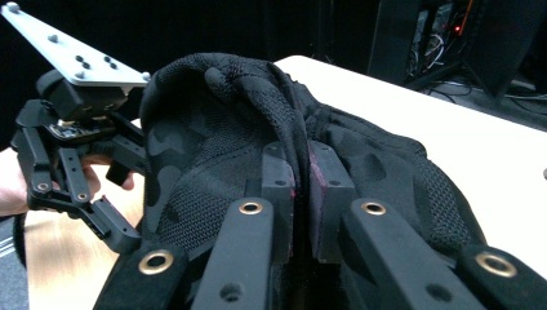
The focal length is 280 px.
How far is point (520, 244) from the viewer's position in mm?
259

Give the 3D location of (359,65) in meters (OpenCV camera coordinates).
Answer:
(0.519, -0.539, 1.685)

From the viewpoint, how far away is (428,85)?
1.72 meters

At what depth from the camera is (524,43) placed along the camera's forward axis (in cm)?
118.0

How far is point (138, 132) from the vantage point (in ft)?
0.84

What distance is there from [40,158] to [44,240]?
0.20m

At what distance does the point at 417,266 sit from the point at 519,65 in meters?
1.60

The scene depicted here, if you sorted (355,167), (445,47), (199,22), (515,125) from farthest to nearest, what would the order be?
(445,47) → (199,22) → (515,125) → (355,167)

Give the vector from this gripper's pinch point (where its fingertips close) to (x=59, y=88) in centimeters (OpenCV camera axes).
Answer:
(-16.2, -5.4, 8.8)

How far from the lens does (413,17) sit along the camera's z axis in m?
1.39

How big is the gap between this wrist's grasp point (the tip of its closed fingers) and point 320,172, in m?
0.03

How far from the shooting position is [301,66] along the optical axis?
64.3 cm

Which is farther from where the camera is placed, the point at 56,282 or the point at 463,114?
the point at 463,114

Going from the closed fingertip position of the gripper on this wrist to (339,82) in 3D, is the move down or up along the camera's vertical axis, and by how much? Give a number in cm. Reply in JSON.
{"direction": "up", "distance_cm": 15.3}

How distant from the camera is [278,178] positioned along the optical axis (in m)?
0.08

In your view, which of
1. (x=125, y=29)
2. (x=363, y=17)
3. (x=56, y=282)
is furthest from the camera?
(x=363, y=17)

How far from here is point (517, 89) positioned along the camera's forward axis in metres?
1.58

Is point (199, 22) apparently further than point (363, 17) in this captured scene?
No

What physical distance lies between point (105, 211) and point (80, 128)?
3.03 inches

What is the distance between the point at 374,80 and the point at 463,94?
1.46 meters

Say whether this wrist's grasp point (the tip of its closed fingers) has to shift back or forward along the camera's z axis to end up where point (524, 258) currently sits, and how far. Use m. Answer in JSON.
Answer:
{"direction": "forward", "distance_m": 0.137}

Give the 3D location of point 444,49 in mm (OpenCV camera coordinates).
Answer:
(1025, -628, 1665)

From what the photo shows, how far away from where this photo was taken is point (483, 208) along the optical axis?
29.5 centimetres

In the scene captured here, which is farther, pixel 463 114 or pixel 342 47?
pixel 342 47

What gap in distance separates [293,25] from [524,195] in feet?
4.16

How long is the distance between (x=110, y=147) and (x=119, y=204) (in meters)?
0.16

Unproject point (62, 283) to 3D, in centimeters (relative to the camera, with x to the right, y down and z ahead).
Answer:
(-21.4, 13.1, 28.3)
